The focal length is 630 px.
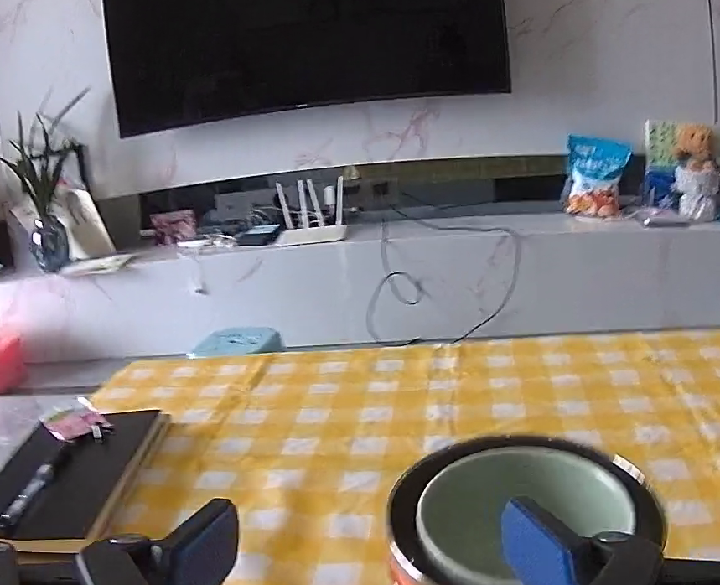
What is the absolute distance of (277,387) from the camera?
0.659 metres

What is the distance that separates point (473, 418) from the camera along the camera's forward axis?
1.828 feet

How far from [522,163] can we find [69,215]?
149.2 cm

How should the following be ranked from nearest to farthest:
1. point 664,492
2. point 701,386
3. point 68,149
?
point 664,492 < point 701,386 < point 68,149

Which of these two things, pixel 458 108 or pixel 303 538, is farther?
pixel 458 108

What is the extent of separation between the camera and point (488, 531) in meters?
0.263

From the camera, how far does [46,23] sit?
1.830 metres

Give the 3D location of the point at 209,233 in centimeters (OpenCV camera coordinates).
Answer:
(-49.5, -20.0, 202.1)

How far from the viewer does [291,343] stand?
1.825 m

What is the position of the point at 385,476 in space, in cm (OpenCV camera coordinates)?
(2.1, 14.6, 48.3)

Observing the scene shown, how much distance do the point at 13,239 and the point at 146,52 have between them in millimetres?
864

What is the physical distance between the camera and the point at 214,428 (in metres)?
0.584

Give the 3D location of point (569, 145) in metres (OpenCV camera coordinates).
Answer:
(0.639, -0.463, 1.819)

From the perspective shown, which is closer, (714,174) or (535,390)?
(535,390)

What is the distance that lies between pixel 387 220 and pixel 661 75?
3.242ft

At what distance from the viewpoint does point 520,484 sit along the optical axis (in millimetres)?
282

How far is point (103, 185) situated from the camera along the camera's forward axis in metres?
2.025

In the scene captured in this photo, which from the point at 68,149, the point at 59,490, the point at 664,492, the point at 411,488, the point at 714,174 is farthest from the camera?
the point at 68,149

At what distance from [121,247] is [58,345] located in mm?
414

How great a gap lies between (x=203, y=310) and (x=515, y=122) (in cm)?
109.8

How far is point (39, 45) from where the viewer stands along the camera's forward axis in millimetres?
1859

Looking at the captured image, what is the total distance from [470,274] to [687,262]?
0.648 m

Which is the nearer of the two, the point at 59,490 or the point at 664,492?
the point at 664,492
